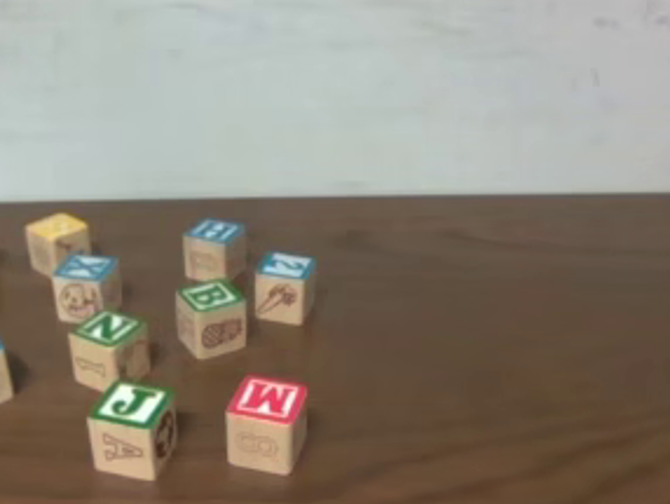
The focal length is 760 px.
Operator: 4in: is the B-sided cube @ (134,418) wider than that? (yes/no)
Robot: No.
